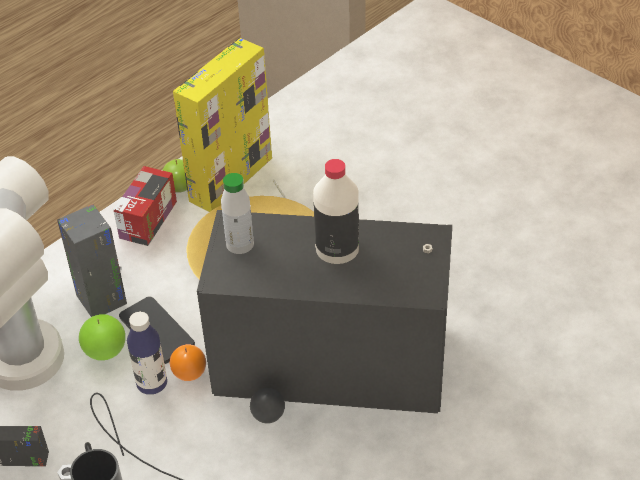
Prompt: How wide does the ball seen at (267,405) measure in feet?
Response: 0.2 feet

Prompt: Depth reading at the box seen at (224,122)?
[A] 3.5 feet [B] 32.8 feet [C] 7.4 feet [D] 15.6 feet
Response: [C]

